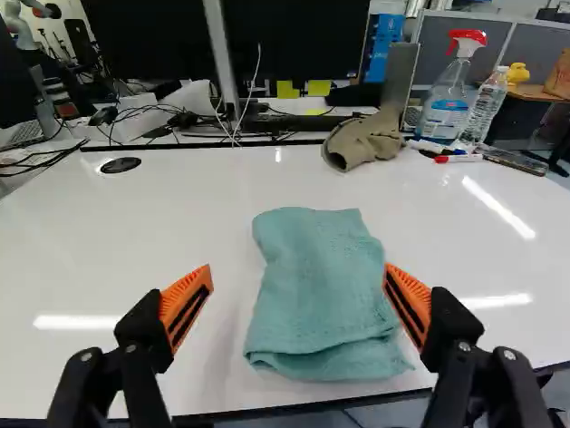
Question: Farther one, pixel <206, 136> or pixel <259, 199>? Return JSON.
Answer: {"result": "pixel <206, 136>"}

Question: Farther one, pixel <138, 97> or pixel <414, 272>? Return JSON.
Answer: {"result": "pixel <138, 97>"}

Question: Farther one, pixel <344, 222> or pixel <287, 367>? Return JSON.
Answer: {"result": "pixel <344, 222>"}

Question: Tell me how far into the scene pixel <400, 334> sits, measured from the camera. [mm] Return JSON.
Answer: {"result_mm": 212}

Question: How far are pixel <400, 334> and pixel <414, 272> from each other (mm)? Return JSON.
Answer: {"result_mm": 97}

